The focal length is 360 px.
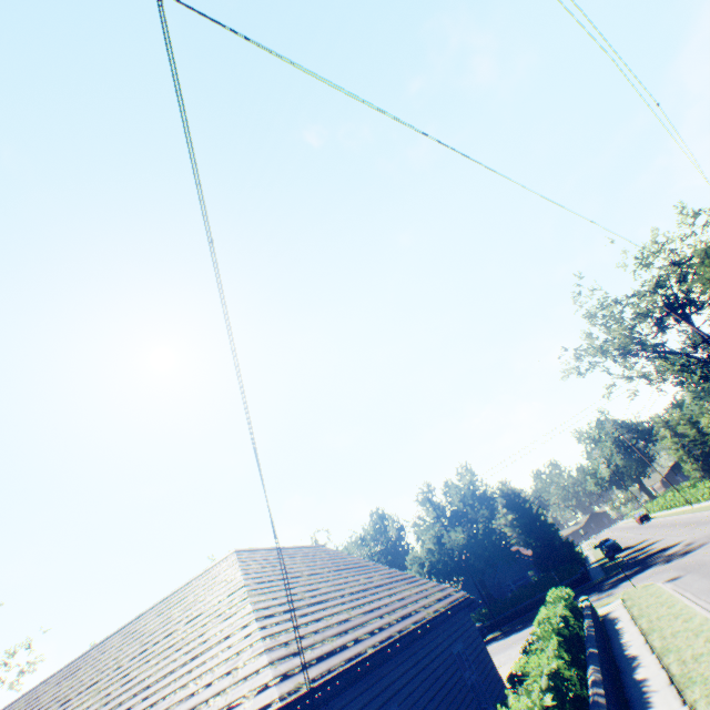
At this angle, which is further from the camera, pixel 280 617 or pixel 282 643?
pixel 280 617

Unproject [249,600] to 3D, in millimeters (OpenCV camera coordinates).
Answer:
(-2460, 5705, 8242)

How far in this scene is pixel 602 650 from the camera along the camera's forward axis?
11992 millimetres

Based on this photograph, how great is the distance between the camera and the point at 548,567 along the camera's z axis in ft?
108

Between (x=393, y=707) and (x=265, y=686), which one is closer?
(x=265, y=686)

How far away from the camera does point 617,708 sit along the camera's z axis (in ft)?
27.1

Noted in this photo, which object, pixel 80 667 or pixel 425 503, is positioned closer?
pixel 80 667

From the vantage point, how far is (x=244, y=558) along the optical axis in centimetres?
1172

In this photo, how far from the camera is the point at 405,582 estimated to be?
12.9 meters

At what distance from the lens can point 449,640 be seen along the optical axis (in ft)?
33.8

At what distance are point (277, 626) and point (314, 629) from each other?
78cm

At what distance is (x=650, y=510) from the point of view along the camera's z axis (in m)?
70.6

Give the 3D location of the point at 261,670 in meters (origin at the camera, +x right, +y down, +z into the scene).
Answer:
(-1.51, 5.08, 5.71)

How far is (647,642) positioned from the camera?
1157cm

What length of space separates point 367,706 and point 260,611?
108 inches

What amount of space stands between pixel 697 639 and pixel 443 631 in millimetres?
7027

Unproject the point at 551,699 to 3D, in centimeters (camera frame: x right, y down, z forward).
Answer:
(381, 666, 687)

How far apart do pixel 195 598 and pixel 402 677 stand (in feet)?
22.2

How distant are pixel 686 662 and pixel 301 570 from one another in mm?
10567

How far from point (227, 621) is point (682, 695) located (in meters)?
10.2

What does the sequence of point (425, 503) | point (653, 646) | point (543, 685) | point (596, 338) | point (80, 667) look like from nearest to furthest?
point (543, 685)
point (653, 646)
point (80, 667)
point (425, 503)
point (596, 338)

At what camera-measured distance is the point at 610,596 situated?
837 inches

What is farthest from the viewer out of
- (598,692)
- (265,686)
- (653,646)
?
(653,646)
